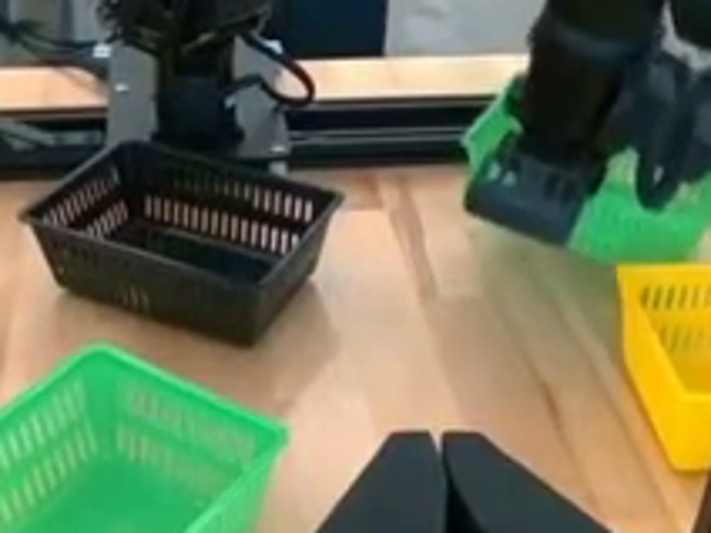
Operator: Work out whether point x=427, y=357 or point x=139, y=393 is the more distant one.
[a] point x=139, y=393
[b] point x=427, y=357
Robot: b
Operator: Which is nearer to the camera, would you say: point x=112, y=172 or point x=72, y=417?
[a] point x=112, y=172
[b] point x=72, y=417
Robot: b
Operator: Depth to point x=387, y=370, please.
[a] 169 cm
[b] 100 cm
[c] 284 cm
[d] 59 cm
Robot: d
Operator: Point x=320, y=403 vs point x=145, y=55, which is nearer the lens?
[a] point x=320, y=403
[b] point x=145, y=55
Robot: a
